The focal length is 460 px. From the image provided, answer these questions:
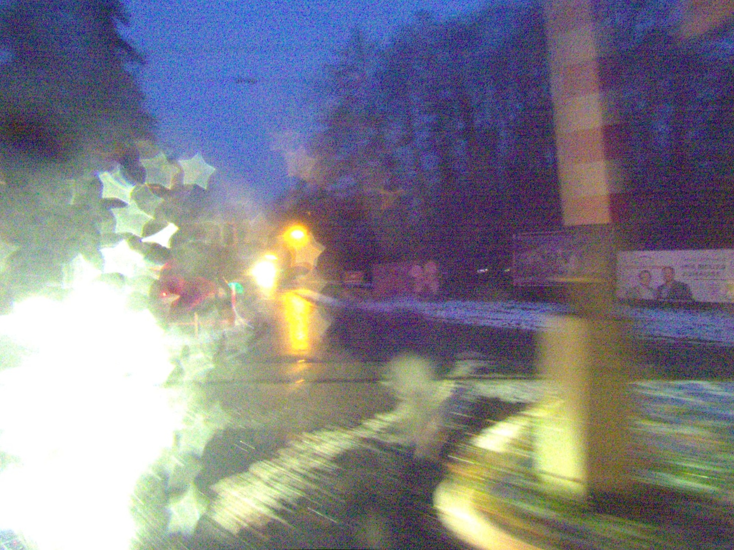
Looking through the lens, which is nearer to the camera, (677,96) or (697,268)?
(677,96)

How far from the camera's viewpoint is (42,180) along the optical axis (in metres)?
20.8

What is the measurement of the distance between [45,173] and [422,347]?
21188 mm

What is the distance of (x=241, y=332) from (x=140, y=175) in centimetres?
2032

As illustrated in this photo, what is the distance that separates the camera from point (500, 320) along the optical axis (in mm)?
14285

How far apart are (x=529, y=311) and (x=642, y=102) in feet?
47.1

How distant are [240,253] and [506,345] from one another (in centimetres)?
632

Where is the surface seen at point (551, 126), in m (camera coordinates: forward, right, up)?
(3.01, 1.17, 0.92)

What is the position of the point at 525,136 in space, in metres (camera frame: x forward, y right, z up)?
(3.12, 1.05, 0.89)

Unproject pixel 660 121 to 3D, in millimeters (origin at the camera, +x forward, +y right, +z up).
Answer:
(2632, 1609, 820)

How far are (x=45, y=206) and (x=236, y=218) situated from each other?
48.4ft

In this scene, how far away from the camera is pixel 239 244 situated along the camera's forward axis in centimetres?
1215

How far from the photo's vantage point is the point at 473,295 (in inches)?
815

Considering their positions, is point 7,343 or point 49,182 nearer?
point 7,343

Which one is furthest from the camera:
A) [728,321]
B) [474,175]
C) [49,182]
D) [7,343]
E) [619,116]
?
[474,175]

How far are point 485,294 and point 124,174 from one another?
21150 mm

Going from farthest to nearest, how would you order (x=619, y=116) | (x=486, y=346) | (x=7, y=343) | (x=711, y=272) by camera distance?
(x=711, y=272) > (x=7, y=343) > (x=486, y=346) > (x=619, y=116)

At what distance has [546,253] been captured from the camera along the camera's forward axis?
17876mm

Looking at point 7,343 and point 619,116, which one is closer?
point 619,116

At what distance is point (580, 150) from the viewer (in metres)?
2.97

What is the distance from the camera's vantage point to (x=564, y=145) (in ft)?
9.70

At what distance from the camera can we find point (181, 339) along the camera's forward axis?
10283 millimetres

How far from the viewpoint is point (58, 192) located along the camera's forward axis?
851 inches
